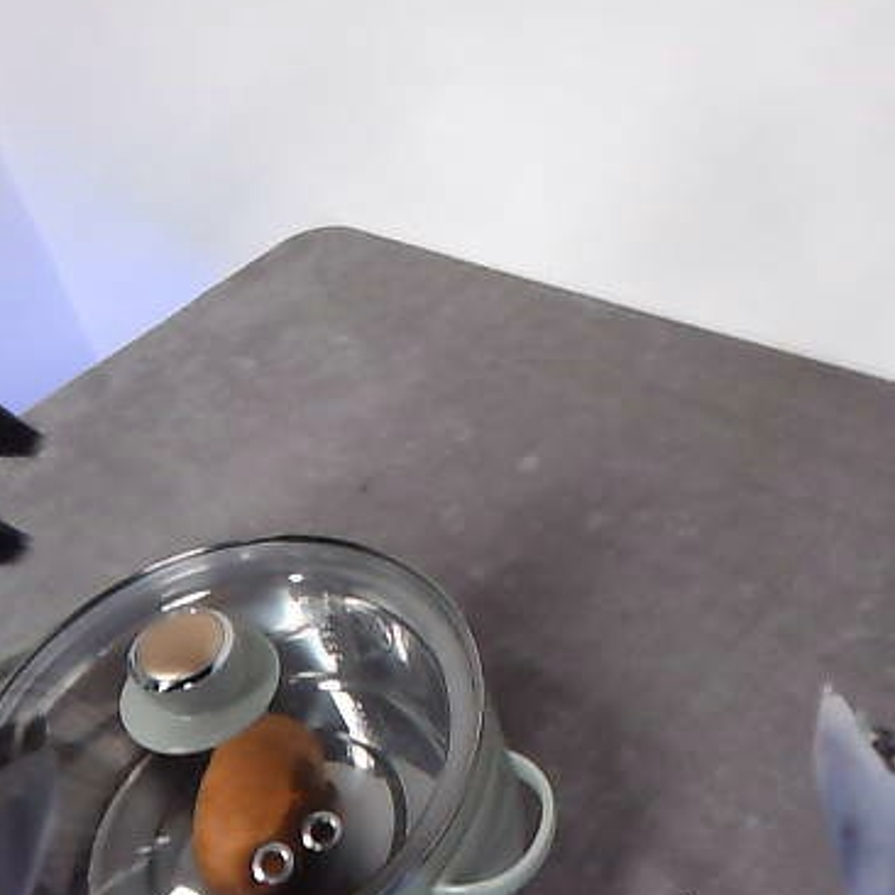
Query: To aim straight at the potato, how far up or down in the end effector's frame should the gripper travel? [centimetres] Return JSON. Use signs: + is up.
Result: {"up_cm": -22.4}
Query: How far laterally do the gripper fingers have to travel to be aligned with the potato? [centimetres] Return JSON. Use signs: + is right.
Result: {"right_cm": -8.4}
